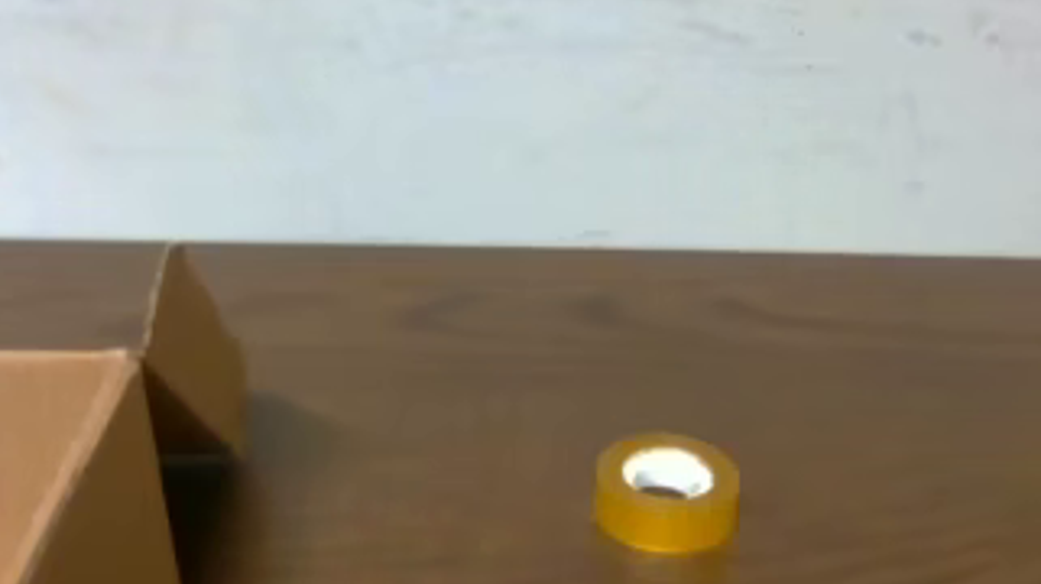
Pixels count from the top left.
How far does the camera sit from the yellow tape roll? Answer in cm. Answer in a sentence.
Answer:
Along the camera's viewing axis, the yellow tape roll is 41.7 cm out.
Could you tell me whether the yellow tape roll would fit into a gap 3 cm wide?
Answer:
no
